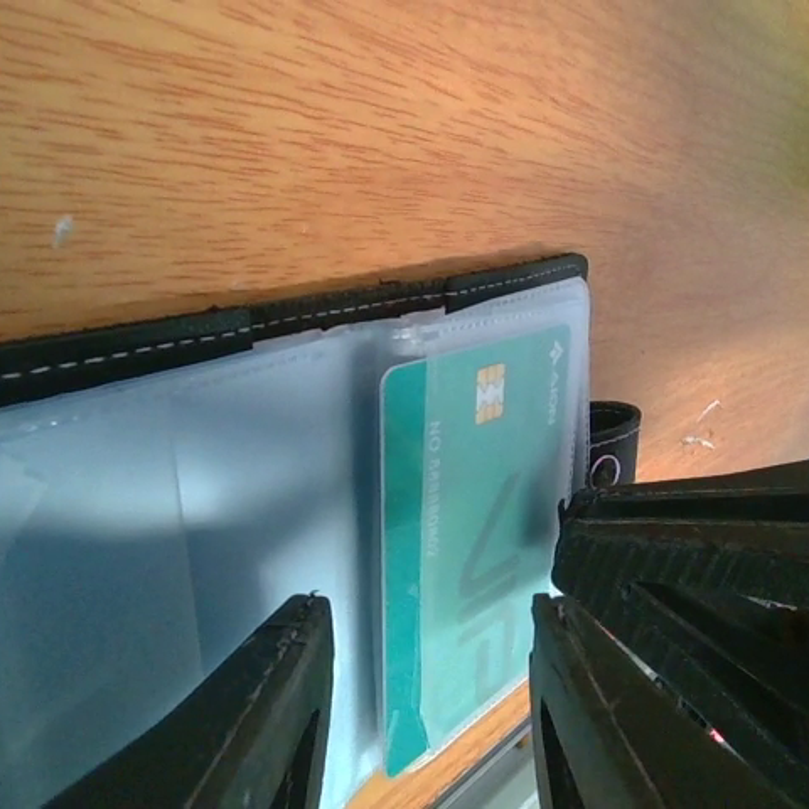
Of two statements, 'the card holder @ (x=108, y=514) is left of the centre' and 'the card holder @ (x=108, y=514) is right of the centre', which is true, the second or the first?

the first

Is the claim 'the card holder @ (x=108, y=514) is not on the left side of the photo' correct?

no

